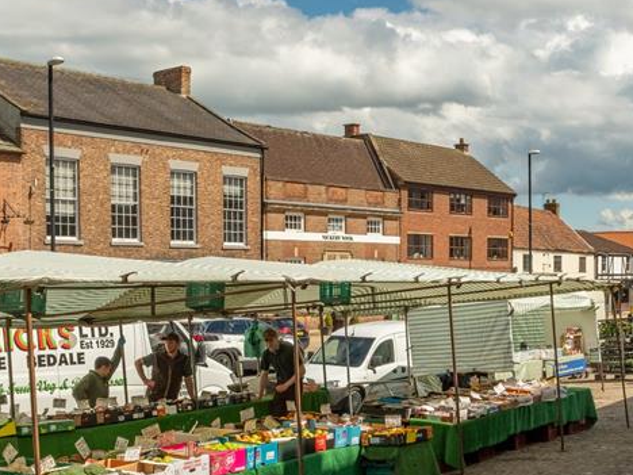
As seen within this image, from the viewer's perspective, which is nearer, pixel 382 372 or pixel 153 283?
pixel 153 283

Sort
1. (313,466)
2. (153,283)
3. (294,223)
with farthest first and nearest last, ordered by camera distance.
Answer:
1. (294,223)
2. (313,466)
3. (153,283)

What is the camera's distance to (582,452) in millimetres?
13459

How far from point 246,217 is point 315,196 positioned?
222 inches

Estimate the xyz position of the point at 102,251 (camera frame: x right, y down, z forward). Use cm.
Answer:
(-825, 55, 3928)

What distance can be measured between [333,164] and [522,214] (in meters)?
21.2

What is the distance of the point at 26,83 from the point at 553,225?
45.3 m

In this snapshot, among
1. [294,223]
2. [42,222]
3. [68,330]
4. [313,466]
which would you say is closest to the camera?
[313,466]

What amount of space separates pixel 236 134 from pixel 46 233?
10.6 metres

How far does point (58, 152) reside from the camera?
125 feet

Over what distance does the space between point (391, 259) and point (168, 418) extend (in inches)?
1667

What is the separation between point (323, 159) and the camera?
53745 mm

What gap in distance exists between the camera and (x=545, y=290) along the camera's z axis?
52.7 feet

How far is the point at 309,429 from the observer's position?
34.4 feet

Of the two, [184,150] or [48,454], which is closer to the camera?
[48,454]

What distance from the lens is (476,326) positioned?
18.7 m

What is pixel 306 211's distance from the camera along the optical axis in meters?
48.9

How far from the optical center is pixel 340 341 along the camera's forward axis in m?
19.3

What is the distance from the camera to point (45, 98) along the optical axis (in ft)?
128

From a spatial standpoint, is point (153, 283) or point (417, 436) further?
point (417, 436)

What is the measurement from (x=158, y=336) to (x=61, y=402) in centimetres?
503

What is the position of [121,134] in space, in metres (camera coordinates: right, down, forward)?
(-7.62, -4.02, 39.98)

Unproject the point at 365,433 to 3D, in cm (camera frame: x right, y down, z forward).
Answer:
(53, 211, 1058)
